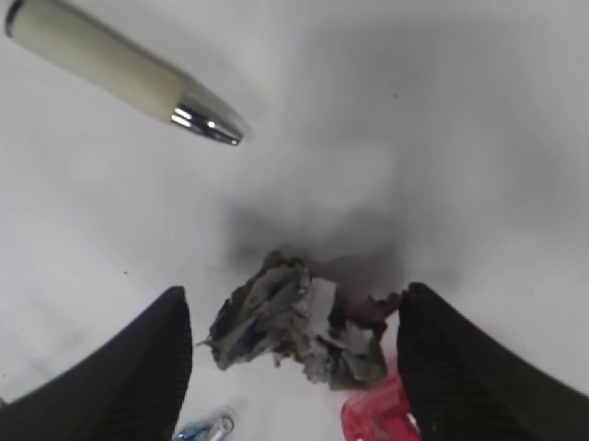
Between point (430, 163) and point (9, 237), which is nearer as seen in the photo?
point (430, 163)

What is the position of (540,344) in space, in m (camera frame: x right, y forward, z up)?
(0.071, 0.133, -0.042)

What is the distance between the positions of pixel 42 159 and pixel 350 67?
0.274 feet

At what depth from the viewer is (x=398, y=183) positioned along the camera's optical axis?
0.377 feet

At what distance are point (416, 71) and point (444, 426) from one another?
75mm

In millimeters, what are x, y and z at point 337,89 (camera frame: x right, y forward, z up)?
(10, 106, 27)

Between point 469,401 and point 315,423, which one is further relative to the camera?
point 315,423

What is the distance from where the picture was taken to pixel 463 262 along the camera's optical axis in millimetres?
123

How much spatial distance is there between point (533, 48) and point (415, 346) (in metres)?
0.071

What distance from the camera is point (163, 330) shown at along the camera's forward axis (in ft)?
0.311

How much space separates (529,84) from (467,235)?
0.040 meters

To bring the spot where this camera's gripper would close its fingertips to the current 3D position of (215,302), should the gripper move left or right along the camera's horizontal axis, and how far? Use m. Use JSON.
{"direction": "left", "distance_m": 0.023}

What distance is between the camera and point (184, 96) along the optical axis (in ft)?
0.339

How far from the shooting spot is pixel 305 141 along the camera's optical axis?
0.368 ft

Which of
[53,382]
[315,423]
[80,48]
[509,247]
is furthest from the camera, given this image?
[315,423]

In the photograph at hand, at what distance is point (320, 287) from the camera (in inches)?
4.51

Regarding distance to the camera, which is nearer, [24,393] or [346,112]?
[346,112]

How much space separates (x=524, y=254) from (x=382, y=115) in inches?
2.14

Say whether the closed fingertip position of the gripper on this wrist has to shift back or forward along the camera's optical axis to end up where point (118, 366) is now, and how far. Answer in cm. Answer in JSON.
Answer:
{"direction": "back", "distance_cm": 4.2}

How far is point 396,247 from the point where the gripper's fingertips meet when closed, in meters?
0.031

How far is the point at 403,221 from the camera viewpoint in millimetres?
119

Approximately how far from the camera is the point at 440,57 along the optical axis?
10.1 centimetres

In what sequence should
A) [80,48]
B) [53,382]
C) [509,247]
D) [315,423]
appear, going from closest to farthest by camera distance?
1. [53,382]
2. [80,48]
3. [509,247]
4. [315,423]

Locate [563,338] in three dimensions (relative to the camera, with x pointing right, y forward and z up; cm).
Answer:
(7.7, 13.1, -3.9)

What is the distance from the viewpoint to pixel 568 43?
0.321ft

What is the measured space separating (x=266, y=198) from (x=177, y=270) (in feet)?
0.119

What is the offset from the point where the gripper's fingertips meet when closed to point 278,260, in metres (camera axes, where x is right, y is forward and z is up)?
(-0.004, 0.006, 0.009)
